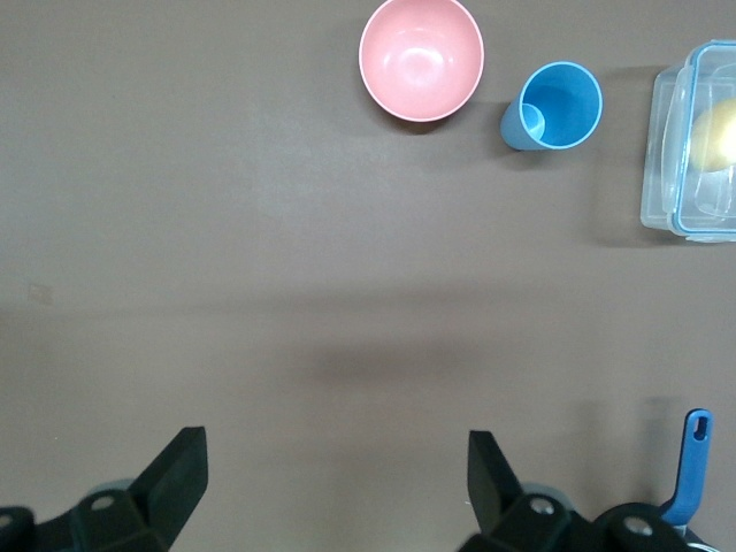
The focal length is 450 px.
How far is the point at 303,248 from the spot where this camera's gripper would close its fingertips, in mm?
410

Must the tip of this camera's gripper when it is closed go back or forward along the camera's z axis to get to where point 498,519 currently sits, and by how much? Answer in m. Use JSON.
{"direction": "back", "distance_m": 0.053}

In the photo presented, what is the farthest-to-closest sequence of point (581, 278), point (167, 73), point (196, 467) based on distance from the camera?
point (581, 278) → point (167, 73) → point (196, 467)

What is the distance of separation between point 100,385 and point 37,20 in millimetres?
445

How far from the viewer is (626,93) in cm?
53.9

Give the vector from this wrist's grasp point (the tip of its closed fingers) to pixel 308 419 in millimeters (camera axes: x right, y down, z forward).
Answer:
(-71, 127, 423)

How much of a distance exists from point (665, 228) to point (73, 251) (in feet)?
2.366

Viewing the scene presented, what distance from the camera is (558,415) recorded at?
23.38 inches

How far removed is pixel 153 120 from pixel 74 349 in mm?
308

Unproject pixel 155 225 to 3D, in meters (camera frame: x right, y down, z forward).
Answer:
(-0.266, -0.064, 0.548)

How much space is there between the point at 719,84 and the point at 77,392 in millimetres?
859

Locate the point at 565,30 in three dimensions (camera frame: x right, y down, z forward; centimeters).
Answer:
(23.3, -29.6, 52.8)

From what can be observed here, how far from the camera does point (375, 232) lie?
0.555m

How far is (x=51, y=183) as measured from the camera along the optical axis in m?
0.538

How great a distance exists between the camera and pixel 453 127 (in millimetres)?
540

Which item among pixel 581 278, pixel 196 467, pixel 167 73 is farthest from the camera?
pixel 581 278

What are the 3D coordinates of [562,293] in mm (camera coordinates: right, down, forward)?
(247, 21, 571)

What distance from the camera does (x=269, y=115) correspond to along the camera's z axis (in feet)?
1.749

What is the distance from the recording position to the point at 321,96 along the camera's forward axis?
0.532m

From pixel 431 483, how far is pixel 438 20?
0.578 meters

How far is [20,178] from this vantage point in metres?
0.536

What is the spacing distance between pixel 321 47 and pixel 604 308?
481 mm

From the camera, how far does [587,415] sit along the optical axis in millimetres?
595

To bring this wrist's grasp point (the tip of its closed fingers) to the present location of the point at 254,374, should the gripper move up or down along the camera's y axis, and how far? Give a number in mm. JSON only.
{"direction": "down", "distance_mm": 65}

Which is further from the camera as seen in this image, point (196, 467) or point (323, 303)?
point (323, 303)

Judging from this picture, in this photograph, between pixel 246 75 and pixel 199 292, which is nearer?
pixel 246 75

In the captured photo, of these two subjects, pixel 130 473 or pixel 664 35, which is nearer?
pixel 664 35
